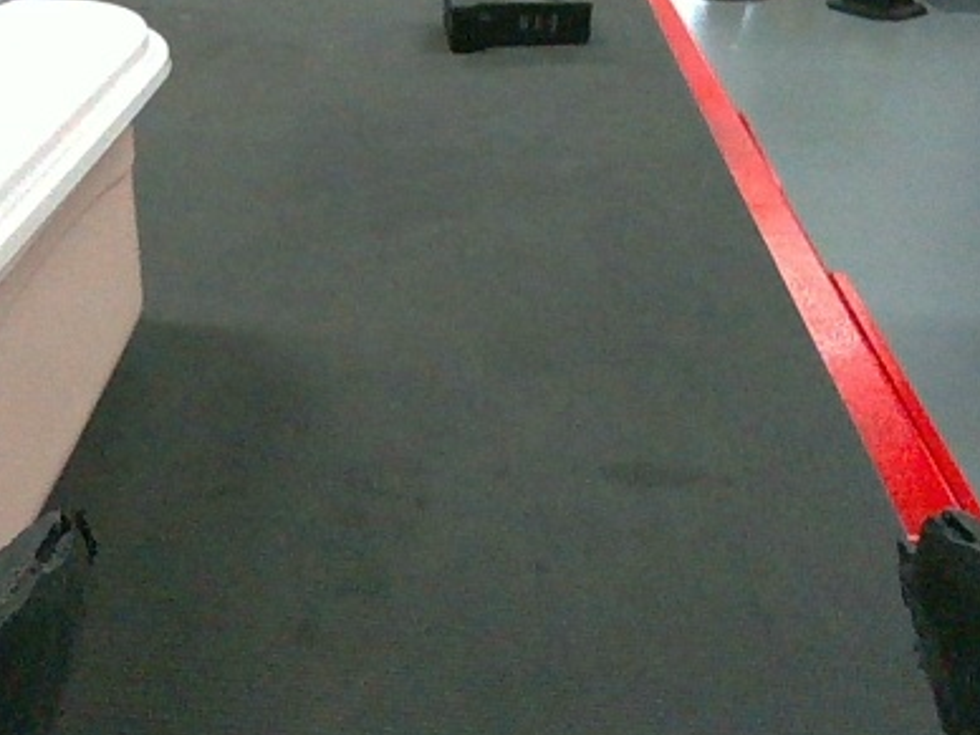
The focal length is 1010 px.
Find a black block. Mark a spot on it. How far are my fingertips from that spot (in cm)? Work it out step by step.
Where the fingertips would meet: at (491, 542), depth ≈ 10.1 cm
Black block: at (516, 16), depth ≈ 95.9 cm
Forward = object depth - fingertip depth = 95.9 - 10.1 = 85.8 cm
Right of the fingertips ≈ 10.0 cm
Down from the fingertips ≈ -30.6 cm
Distance = √(forward² + right² + down²) = √(85.8² + 10.0² + (-30.6)²) = 91.6 cm
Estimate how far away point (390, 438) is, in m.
0.458
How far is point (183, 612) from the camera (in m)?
0.372
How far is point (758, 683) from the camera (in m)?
0.345
